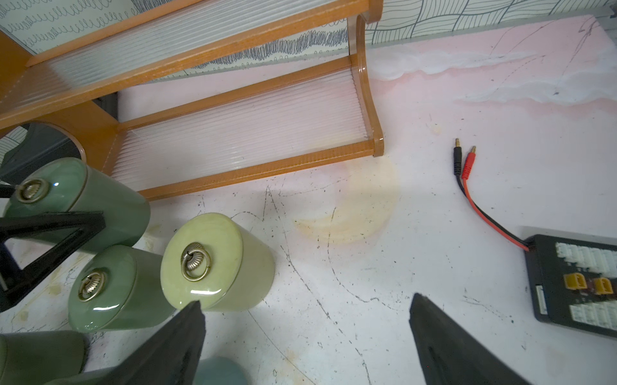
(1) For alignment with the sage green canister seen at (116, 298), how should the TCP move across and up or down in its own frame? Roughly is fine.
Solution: Shift 18 cm to the left and 9 cm down.
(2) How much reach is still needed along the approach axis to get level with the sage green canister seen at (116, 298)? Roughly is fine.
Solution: That'd be 7 cm.
